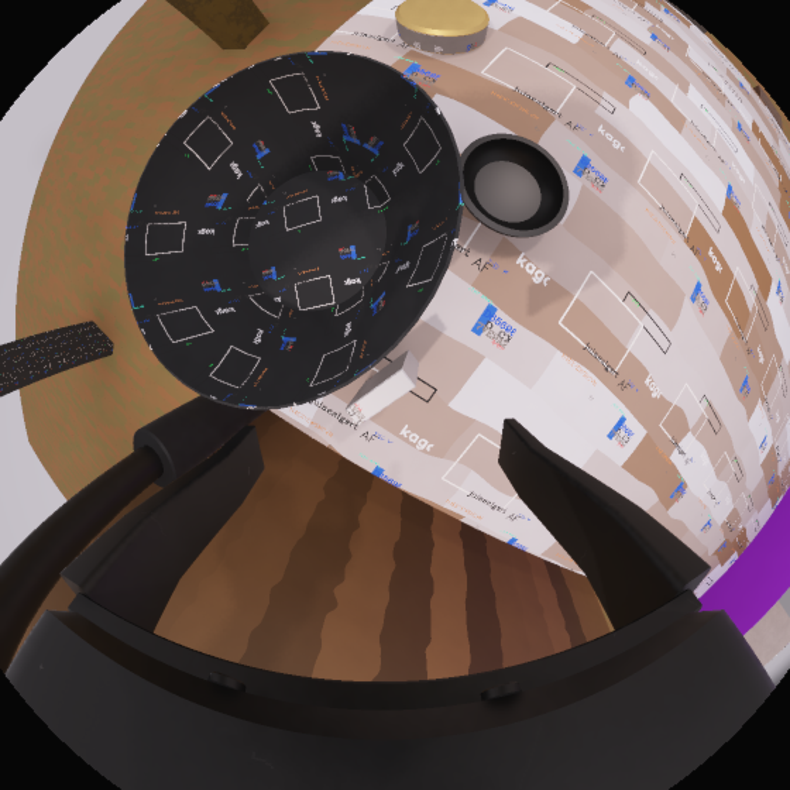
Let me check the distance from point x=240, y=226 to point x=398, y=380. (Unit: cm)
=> 18.9 cm
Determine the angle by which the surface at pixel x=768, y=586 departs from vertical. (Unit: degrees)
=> 0 degrees
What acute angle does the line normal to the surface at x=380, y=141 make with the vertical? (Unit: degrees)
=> 62 degrees
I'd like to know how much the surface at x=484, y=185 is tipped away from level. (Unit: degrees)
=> 0 degrees
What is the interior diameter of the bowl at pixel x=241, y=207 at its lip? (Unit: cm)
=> 21.1 cm
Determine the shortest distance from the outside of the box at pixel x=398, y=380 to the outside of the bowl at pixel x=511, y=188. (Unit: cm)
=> 11.1 cm
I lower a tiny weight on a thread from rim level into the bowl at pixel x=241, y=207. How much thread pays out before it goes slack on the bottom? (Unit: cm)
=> 9.9 cm
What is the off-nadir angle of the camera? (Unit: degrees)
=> 19 degrees
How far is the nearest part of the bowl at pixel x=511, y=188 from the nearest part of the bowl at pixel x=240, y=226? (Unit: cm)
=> 3.7 cm
